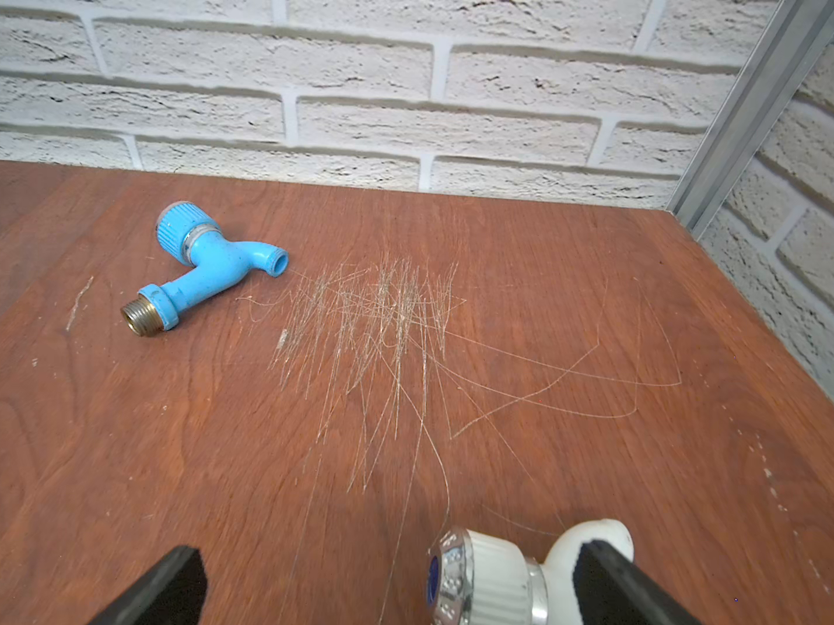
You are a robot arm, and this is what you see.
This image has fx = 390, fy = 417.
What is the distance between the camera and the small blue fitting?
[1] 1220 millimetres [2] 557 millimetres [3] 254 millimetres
3
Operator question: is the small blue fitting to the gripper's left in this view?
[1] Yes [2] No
1
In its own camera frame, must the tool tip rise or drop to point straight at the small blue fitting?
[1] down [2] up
2
